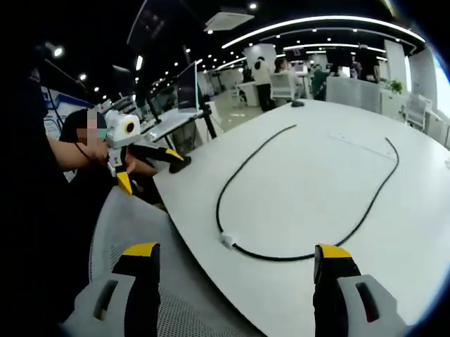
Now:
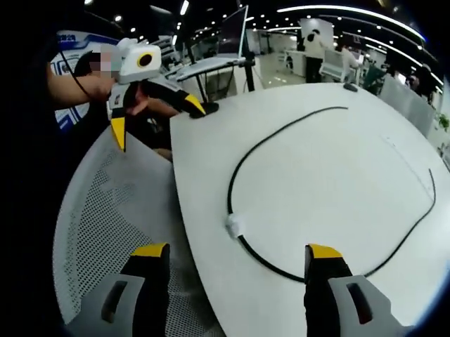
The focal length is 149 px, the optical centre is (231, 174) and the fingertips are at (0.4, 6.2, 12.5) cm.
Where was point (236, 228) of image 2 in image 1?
[229, 239]
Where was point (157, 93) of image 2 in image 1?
[143, 153]
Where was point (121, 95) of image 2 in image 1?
[118, 157]
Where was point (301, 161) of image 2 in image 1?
[269, 180]
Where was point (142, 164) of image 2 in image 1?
[145, 216]
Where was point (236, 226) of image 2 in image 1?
[229, 238]
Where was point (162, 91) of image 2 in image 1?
[147, 150]
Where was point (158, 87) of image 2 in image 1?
[143, 148]
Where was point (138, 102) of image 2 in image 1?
[128, 163]
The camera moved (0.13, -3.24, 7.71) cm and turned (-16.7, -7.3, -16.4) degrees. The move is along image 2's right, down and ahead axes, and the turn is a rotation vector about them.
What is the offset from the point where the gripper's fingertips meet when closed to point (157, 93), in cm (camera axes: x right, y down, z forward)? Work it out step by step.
Match in image 1: (143, 153)
Lens distortion: too large to triangulate
Estimated depth ≈ 21.5 cm
Right of the camera ≈ -13.5 cm
Down from the camera ≈ -14.6 cm
Offset = (right, down, depth) - fingertips = (-13.5, -14.6, 21.5) - (0.4, 6.2, 12.5) = (-13.9, -20.8, 9.0) cm
If I closed now, would that point be between the fingertips? no
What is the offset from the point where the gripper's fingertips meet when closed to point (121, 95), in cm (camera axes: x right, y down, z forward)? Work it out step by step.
Match in image 1: (118, 157)
Lens distortion: too large to triangulate
Estimated depth ≈ 15.6 cm
Right of the camera ≈ -16.7 cm
Down from the camera ≈ -12.0 cm
Offset = (right, down, depth) - fingertips = (-16.7, -12.0, 15.6) - (0.4, 6.2, 12.5) = (-17.1, -18.2, 3.1) cm
If I closed now, would that point be between the fingertips? no
